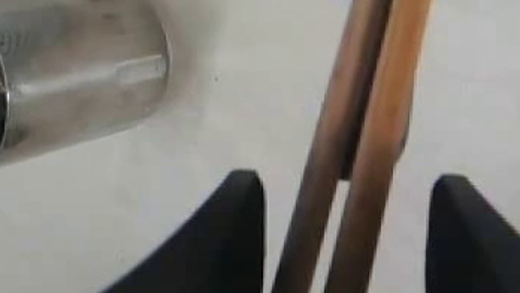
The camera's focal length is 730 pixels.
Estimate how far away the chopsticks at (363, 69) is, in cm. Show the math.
Physical span ~ 1.5 cm
Endpoints: (335, 63), (413, 81)
Apparent span = sqrt((413 - 335)**2 + (81 - 63)**2) = 80 px
Depth = focal length * physical span / apparent span = 730 * 1.5 / 80 = 13.7 cm
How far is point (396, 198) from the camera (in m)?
0.264
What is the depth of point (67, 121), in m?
0.274
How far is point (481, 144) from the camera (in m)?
0.243
